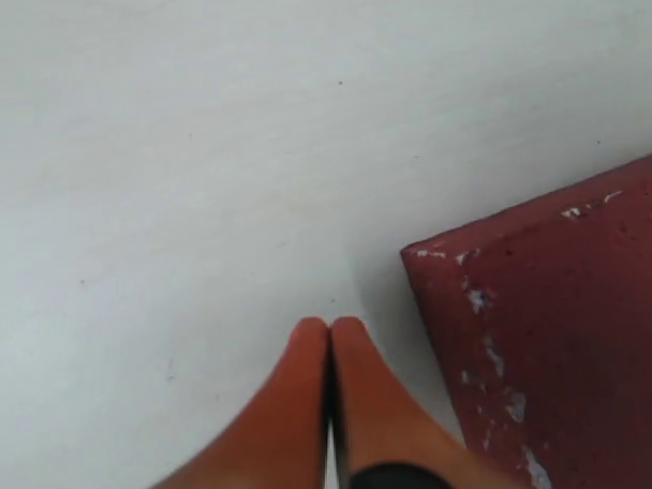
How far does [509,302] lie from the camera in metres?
0.14

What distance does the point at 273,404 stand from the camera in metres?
0.08

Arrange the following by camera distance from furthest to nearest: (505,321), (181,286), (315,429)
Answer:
1. (181,286)
2. (505,321)
3. (315,429)

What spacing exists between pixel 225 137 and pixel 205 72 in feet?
0.08

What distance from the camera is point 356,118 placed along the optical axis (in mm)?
195

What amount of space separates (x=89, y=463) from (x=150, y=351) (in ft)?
0.13

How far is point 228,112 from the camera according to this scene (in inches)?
7.29

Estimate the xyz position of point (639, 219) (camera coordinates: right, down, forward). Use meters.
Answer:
(0.090, -0.007, 0.154)

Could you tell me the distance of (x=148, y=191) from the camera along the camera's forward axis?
0.589 feet

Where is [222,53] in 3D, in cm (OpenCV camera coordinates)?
(-3.7, -6.8, 18.5)

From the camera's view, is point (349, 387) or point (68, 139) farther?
point (68, 139)

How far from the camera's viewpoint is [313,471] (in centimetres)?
6.5

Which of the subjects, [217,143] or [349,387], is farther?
[217,143]

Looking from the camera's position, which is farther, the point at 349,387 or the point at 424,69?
the point at 424,69

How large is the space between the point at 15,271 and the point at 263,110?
97 mm

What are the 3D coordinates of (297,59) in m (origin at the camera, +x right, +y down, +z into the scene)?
(-0.010, -0.068, 0.190)

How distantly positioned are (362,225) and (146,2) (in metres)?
0.11

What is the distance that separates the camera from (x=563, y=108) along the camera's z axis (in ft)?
0.70

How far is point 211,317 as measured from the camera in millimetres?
184

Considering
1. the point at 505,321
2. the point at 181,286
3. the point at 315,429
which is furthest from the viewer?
the point at 181,286

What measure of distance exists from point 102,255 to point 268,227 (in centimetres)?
5.6

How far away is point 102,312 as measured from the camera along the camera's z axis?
177mm
